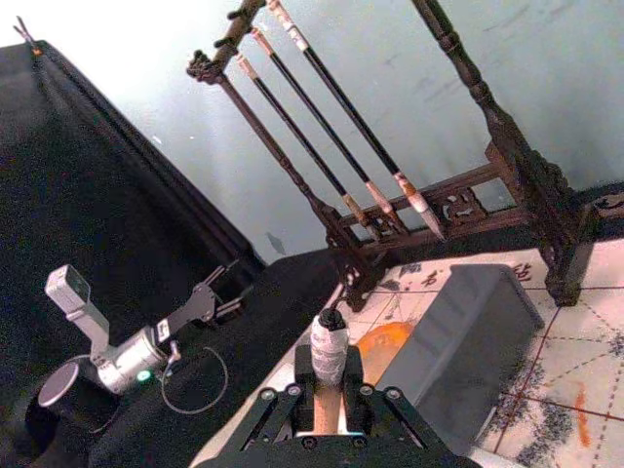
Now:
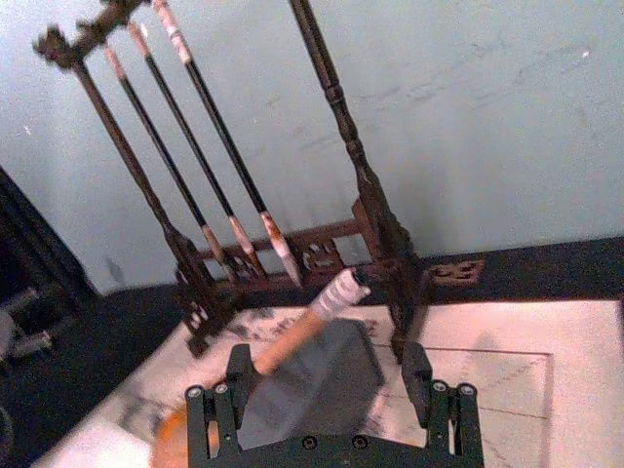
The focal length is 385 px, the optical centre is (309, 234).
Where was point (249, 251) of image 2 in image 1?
[388, 210]
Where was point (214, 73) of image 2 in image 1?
[331, 47]
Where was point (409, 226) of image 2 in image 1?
[559, 159]
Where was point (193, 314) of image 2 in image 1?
[348, 274]
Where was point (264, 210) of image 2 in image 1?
[397, 170]
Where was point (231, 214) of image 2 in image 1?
[367, 180]
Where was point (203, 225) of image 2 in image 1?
[343, 193]
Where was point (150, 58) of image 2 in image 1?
[274, 54]
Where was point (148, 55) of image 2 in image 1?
[272, 52]
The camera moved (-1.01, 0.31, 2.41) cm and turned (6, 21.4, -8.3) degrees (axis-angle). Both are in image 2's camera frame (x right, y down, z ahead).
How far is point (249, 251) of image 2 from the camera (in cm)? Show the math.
In image 1: (388, 210)
Lens distortion: small
Corrected for the turn = (388, 210) rotated by (-6, -21.4, 8.3) degrees = (243, 252)
Shift in x = 243 - 249 = -6 px, too small to triangulate
Estimated depth ~ 37.5 cm
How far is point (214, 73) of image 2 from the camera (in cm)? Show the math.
In image 1: (331, 47)
Lens distortion: small
Corrected for the turn = (331, 47) rotated by (-6, -21.4, 8.3) degrees = (210, 84)
Shift in y = 84 - 73 = 11 px
Pixels from centre = 84 - 234 = -150 px
Depth = (focal length * move down - pixels from centre * move ahead) / shift = (385 * 0.31 - (-150) * 2.41) / 11 = (119.35 - (-361.5)) / 11 = 480.85 / 11 = 43.7 cm
